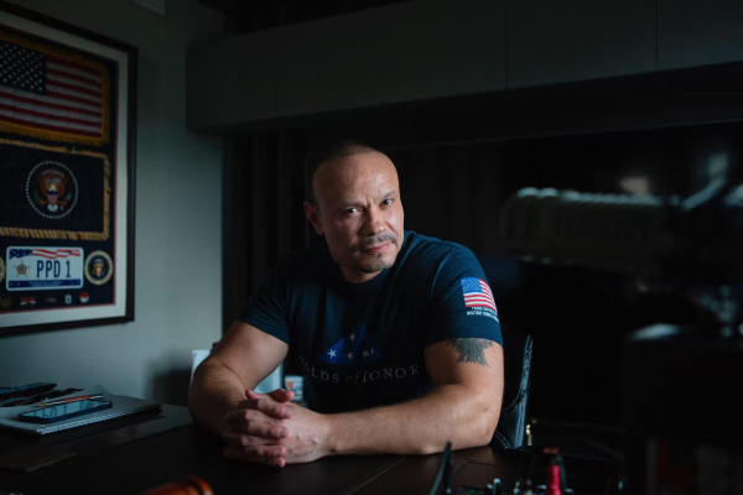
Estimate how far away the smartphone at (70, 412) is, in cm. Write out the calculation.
Opposite edges: (22, 420), (109, 401)
Physical span across the view ≈ 18.5 cm
Span in pixels = √((109 - 22)² + (420 - 401)²) = 89 px
Focal length ≈ 580 px
Depth = focal length × physical span / span in pixels = 580 × 18.5 / 89 = 120.6 cm
